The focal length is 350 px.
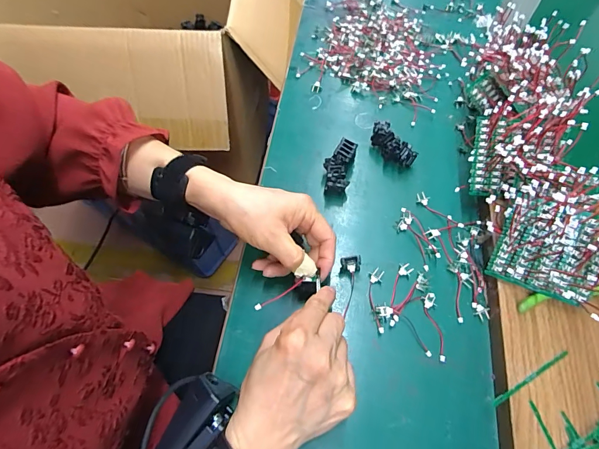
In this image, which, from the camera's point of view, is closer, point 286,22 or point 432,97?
point 432,97

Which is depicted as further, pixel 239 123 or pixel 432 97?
pixel 239 123

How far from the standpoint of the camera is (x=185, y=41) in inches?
20.95

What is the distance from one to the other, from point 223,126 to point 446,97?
1.117ft

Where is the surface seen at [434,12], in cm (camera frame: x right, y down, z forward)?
(22.7, -35.4, 57.3)

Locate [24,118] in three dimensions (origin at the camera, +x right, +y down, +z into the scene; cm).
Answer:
(-21.2, -8.3, 29.3)

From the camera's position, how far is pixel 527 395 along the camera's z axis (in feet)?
0.920

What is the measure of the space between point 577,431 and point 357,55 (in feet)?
1.631

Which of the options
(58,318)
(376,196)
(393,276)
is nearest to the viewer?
(58,318)

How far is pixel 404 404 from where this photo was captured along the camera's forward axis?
30.4 centimetres

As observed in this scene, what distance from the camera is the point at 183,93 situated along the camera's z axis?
555mm

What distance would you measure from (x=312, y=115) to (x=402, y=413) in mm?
363

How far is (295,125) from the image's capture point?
468 mm

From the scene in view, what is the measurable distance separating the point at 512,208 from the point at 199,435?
0.320m

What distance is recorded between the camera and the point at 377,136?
423mm

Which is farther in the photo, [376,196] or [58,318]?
[376,196]

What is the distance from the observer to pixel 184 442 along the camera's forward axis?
26.9 cm

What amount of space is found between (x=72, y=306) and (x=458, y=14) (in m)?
0.666

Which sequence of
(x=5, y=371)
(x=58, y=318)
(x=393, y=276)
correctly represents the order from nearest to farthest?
(x=5, y=371) < (x=58, y=318) < (x=393, y=276)

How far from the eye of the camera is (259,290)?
0.359 meters

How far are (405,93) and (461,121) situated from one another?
8.5 cm

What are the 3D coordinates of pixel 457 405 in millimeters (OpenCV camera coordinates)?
(141, 160, 302)

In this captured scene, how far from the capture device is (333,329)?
0.883 ft
